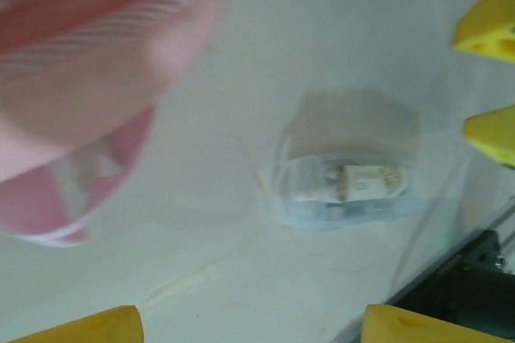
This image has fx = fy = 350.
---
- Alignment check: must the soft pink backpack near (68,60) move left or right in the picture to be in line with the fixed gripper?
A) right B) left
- A
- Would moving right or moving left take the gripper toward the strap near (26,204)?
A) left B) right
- A
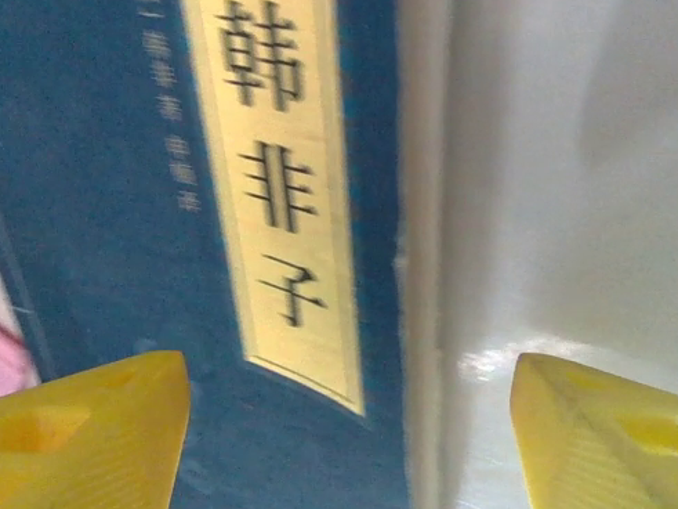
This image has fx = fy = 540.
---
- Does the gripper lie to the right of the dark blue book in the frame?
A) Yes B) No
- A
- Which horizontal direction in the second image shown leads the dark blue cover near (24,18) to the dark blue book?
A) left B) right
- B
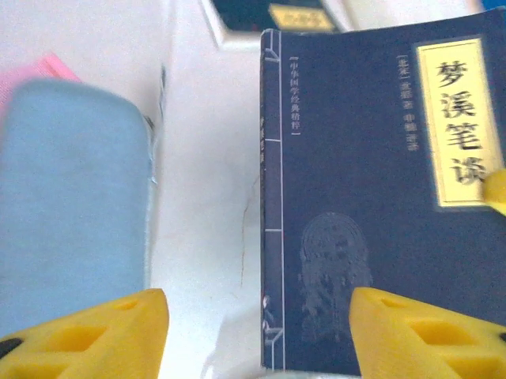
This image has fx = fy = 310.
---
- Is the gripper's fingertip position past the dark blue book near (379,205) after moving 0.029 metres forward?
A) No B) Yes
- A
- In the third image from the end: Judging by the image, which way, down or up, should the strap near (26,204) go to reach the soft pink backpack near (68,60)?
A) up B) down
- A
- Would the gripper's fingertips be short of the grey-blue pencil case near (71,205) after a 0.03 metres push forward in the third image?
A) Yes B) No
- A
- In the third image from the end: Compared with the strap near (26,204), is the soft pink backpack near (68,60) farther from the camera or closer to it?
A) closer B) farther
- A
